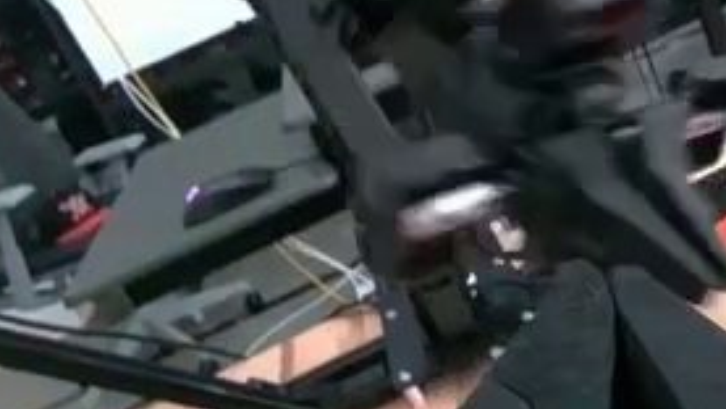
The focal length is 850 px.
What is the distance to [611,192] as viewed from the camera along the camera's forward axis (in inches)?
12.22

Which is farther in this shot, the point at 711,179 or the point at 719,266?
the point at 711,179

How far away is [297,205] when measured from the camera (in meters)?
1.090

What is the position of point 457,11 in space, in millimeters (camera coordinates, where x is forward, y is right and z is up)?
(356, 40, 82)

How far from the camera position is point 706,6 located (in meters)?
2.523

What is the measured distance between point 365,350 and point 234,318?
8.197 ft

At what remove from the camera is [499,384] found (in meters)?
0.072

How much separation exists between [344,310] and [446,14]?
55.2 cm

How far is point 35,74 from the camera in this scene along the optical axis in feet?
11.748

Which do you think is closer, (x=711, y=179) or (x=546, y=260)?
(x=546, y=260)

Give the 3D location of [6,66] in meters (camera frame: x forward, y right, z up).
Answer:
(3.585, -1.350, 0.541)

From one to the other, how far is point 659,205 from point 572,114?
1.96 inches

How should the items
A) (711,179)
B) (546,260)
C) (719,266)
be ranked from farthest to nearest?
(711,179), (546,260), (719,266)

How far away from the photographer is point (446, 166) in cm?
30.6

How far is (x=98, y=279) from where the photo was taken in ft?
3.672

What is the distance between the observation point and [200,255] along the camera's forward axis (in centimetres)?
110.1

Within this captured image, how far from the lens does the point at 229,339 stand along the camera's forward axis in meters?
3.055

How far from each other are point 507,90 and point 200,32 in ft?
10.041

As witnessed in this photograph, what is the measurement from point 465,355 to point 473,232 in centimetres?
38.2

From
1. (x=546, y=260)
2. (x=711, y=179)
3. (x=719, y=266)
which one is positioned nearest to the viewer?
(x=719, y=266)

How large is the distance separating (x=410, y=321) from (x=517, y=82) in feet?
1.402

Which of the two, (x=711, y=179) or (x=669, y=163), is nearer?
(x=669, y=163)

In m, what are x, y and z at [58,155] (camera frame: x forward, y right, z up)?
(3.022, -0.971, 0.166)
